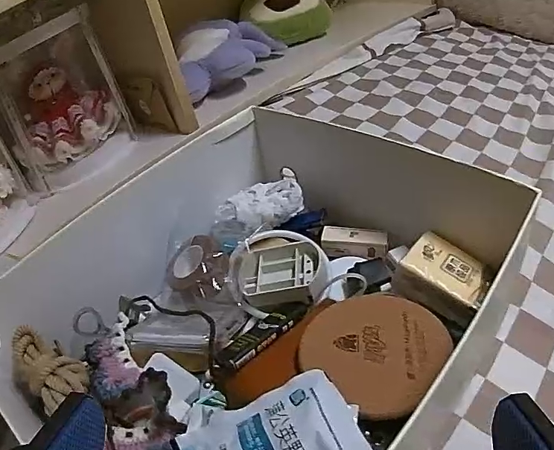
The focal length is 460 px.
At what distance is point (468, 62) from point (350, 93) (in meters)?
0.24

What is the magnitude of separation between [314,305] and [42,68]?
49.6 cm

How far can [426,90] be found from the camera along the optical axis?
2.106 ft

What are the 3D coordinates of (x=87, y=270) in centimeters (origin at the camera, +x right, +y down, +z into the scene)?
(-14.4, 3.3, 32.8)

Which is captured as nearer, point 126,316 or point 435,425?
point 435,425

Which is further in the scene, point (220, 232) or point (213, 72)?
point (213, 72)

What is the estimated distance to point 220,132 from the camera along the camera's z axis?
1.281 ft

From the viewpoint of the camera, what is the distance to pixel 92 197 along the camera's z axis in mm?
527

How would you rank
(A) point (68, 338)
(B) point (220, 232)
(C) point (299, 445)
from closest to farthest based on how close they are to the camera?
1. (C) point (299, 445)
2. (A) point (68, 338)
3. (B) point (220, 232)

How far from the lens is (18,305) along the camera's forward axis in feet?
0.94

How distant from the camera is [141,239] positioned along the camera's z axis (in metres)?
0.36

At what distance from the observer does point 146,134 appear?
0.62 meters

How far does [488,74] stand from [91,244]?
64.8 cm

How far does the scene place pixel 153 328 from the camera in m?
0.31

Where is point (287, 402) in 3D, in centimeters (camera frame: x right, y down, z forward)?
(0.5, 9.5, 23.3)

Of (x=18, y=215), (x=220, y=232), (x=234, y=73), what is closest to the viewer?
(x=220, y=232)

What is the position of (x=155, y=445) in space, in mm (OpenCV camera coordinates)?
(-74, 130, 245)

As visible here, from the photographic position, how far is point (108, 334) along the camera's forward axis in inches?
12.27

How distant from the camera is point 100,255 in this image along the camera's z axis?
1.099ft

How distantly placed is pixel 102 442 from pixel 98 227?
24.6 centimetres

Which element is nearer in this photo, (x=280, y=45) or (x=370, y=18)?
(x=280, y=45)

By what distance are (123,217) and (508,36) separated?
0.83 meters

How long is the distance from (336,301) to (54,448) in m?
0.26
